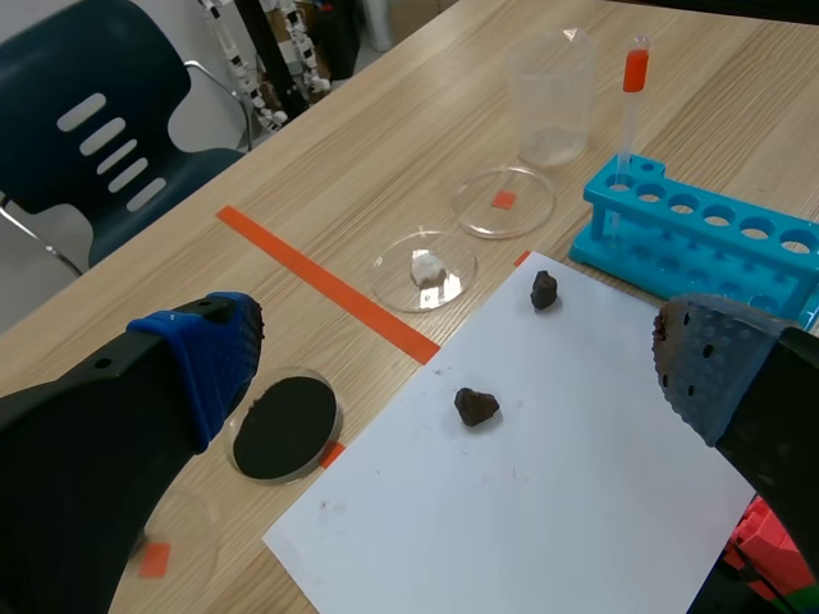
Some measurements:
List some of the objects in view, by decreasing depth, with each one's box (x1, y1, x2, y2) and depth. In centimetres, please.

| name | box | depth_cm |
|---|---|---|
| dark blue chair | [0, 0, 242, 266] | 97.6 |
| clear plastic cup | [505, 28, 596, 168] | 46.0 |
| clear petri dish | [452, 166, 555, 239] | 46.0 |
| clear petri dish | [370, 228, 477, 312] | 41.7 |
| white cotton piece | [411, 252, 447, 289] | 41.6 |
| orange tape strip | [218, 206, 440, 365] | 39.0 |
| blue test tube rack | [569, 156, 819, 329] | 37.8 |
| dark brown rock | [531, 270, 558, 310] | 36.9 |
| black round disc | [233, 376, 337, 480] | 36.5 |
| orange tape strip | [320, 441, 346, 469] | 34.9 |
| clear petri dish | [111, 486, 220, 614] | 32.9 |
| orange tape strip | [138, 542, 170, 578] | 32.8 |
| dark brown rock | [454, 388, 499, 427] | 32.6 |
| white paper sheet | [264, 255, 752, 614] | 31.3 |
| red plastic object | [623, 49, 649, 93] | 28.6 |
| test tube | [610, 36, 650, 247] | 28.5 |
| red plastic object | [724, 498, 816, 600] | 25.6 |

